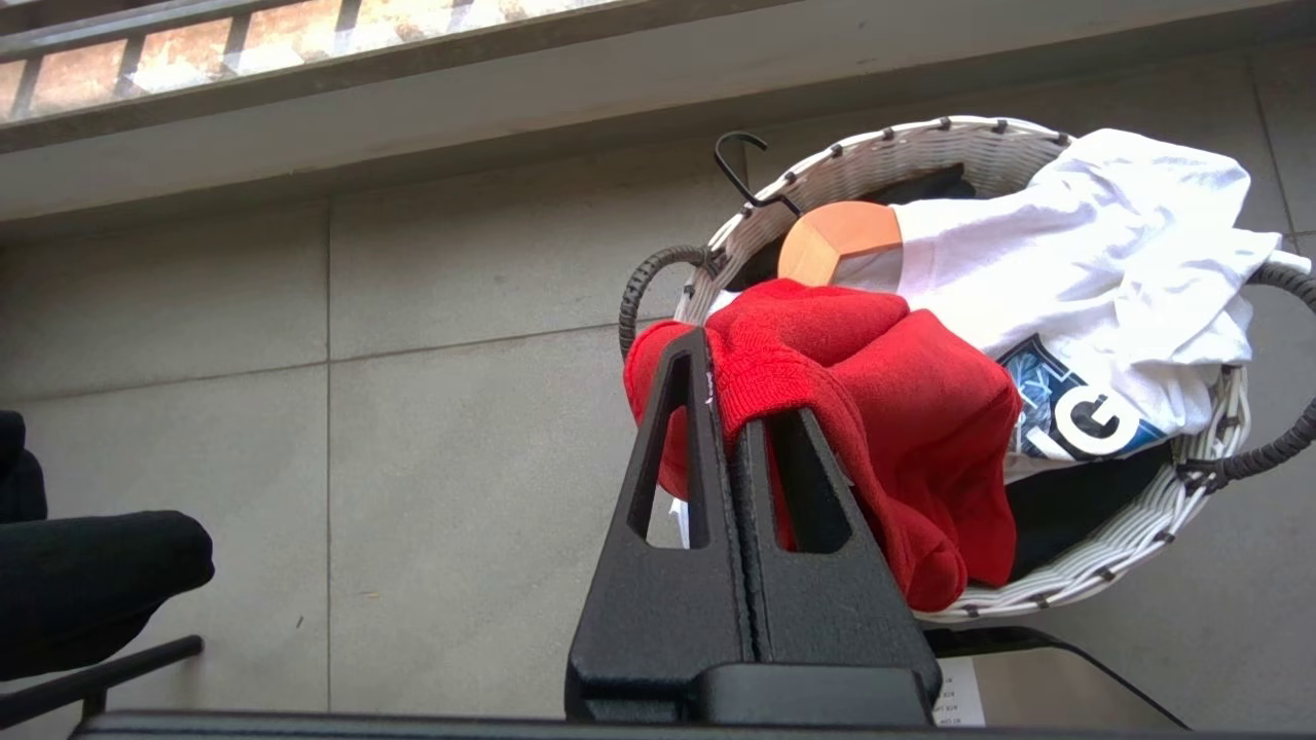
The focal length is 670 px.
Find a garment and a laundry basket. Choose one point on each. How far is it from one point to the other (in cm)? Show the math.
Garment: at (1081, 273), depth ≈ 43.8 cm
Laundry basket: at (1002, 147), depth ≈ 49.7 cm
Gap across the image ≈ 10.6 cm
Depth gap = 49.7 - 43.8 = 5.9 cm
Total distance = sqrt(gap across the image^2 + depth gap^2) = sqrt(10.6^2 + 5.9^2) = 12.1 cm
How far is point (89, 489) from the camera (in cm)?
97.3
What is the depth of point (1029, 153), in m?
0.490
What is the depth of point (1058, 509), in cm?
45.8
